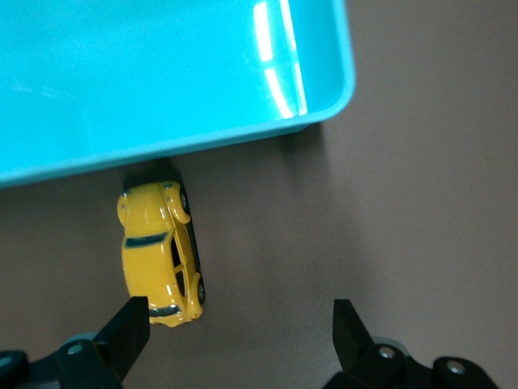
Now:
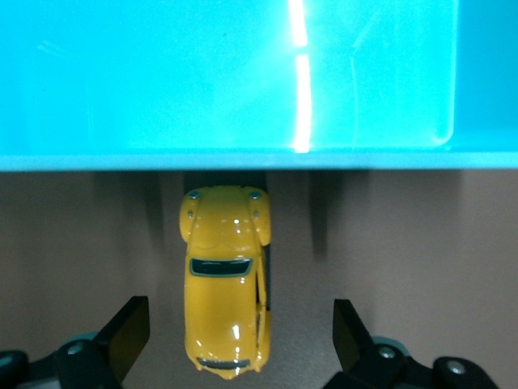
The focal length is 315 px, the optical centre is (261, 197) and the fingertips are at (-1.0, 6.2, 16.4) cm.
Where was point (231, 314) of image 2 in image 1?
[155, 273]
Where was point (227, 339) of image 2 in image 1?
[154, 291]
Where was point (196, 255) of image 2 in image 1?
[129, 235]
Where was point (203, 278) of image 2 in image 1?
[133, 250]
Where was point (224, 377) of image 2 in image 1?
[170, 325]
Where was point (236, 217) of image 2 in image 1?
[154, 204]
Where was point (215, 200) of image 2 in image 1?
[139, 194]
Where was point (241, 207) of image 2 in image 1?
[157, 196]
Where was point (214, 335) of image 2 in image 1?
[145, 289]
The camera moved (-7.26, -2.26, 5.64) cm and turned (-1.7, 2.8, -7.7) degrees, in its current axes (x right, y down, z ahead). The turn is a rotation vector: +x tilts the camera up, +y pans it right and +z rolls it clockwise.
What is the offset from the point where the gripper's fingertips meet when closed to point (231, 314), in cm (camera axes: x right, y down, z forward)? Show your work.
Same point in image 1: (155, 273)
Lens distortion: small
With the camera's turn undone = (155, 273) rotated by (1.7, -2.8, 7.7) degrees = (130, 248)
Disparity in x = 130 - 231 = -101 px
Pixels from centre = 130 - 261 = -131 px
Depth = (focal length * move right - pixels from centre * move ahead) / disparity = (315 * (-7.26) - (-131) * 5.64) / (-101) = (-2286.9 - (-738.84)) / (-101) = -1548.06 / (-101) = 15.3 cm
Right of the camera = (x - centre x) * depth / focal length = (231 - 261) * 15.3 / 315 = -1.5 cm
Down from the camera = (y - centre y) * depth / focal length = (314 - 197) * 15.3 / 315 = 5.7 cm
From the fingertips = (right, down, depth) - fingertips = (-1.5, 5.7, 15.3) - (-1.0, 6.2, 16.4) = (-0.5, -0.5, -1.1) cm
If I closed now, would that point be between the fingertips? yes
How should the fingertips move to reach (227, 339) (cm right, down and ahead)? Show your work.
Same point in image 1: (154, 291)
Lens distortion: small
With the camera's turn undone = (154, 291) rotated by (1.7, -2.8, 7.7) degrees = (126, 266)
Disparity in x = 126 - 227 = -101 px
Pixels from centre = 126 - 261 = -135 px
Depth = (focal length * move right - pixels from centre * move ahead) / disparity = (315 * (-7.26) - (-135) * 5.64) / (-101) = (-2286.9 - (-761.4)) / (-101) = -1525.5 / (-101) = 15.1 cm
Right of the camera = (x - centre x) * depth / focal length = (227 - 261) * 15.1 / 315 = -1.6 cm
Down from the camera = (y - centre y) * depth / focal length = (339 - 197) * 15.1 / 315 = 6.8 cm
From the fingertips = (right, down, depth) - fingertips = (-1.6, 6.8, 15.1) - (-1.0, 6.2, 16.4) = (-0.6, 0.6, -1.3) cm
If I closed now, would that point be between the fingertips? yes
